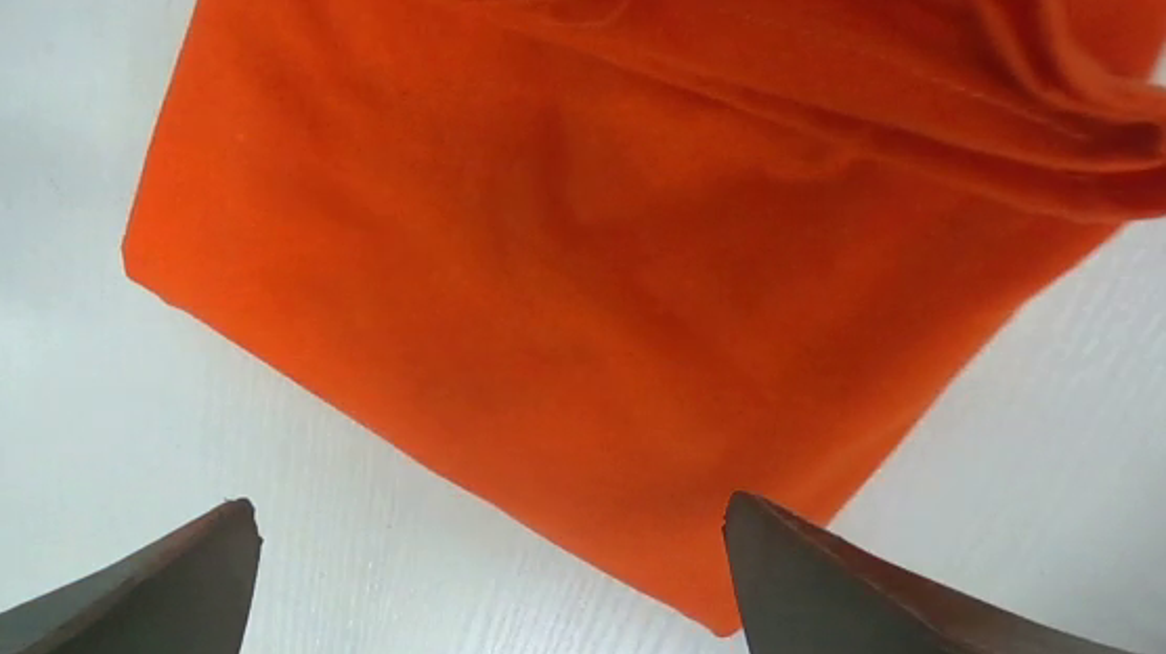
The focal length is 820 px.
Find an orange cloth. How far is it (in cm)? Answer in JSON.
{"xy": [636, 210], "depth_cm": 19.4}
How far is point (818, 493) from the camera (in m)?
0.202
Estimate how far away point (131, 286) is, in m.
0.260
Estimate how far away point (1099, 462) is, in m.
0.204
